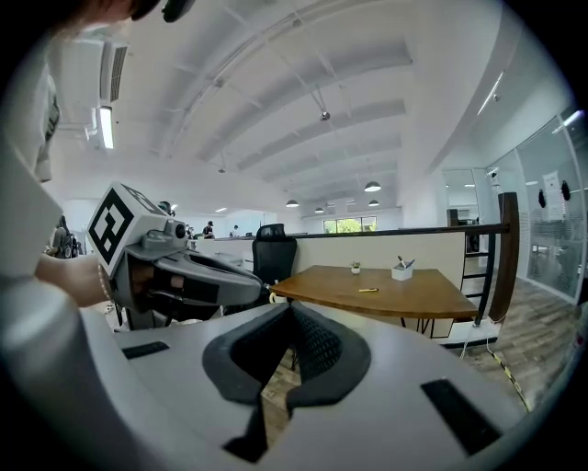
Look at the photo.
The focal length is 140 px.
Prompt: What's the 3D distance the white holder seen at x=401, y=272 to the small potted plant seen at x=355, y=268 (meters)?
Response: 0.308 m

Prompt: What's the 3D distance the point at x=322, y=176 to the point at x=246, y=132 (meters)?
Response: 3.377 m

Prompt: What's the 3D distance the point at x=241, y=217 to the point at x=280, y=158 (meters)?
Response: 2.982 m

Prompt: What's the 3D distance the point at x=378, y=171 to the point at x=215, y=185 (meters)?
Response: 6.318 m

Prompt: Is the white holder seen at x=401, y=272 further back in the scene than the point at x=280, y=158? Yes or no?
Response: No

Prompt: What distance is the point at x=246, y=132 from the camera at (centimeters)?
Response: 282.9 cm

